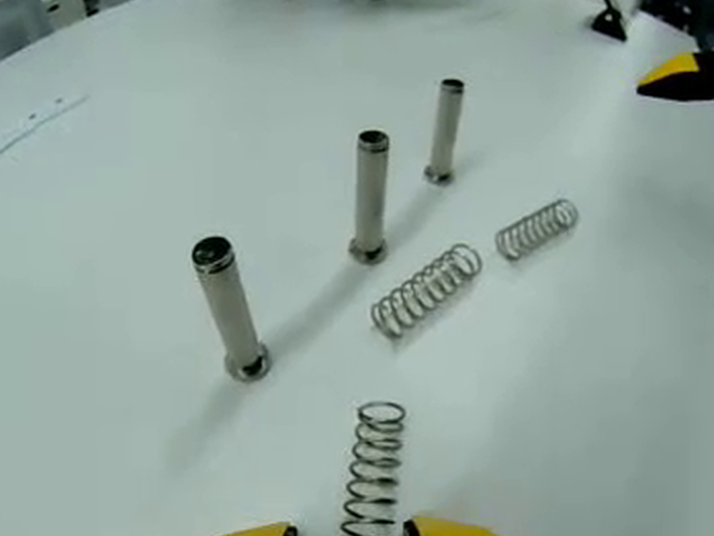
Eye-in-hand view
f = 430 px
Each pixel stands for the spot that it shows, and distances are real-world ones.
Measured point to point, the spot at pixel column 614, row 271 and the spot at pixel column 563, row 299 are 44 mm apart.
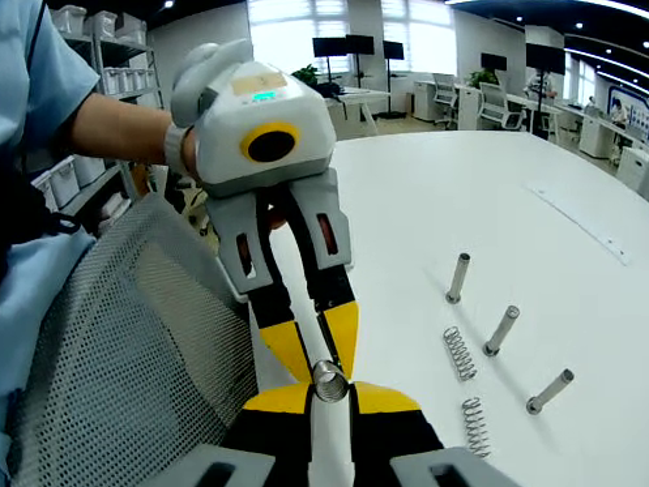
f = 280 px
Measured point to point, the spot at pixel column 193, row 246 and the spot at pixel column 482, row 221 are 418 mm apart.
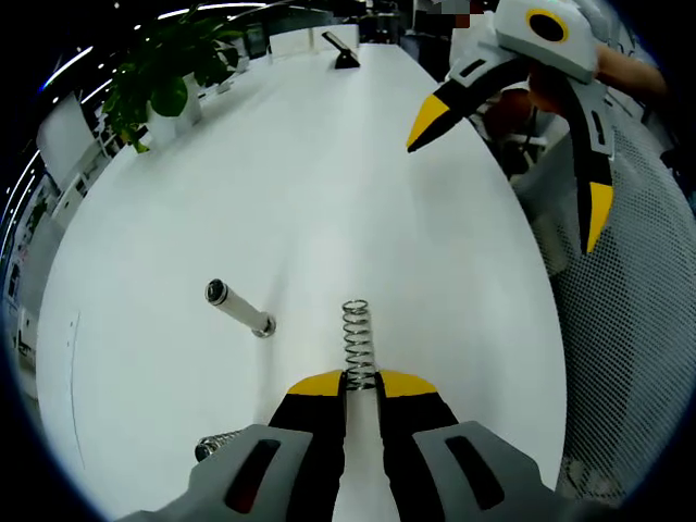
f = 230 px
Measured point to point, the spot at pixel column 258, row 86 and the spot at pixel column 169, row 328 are 636 mm apart.
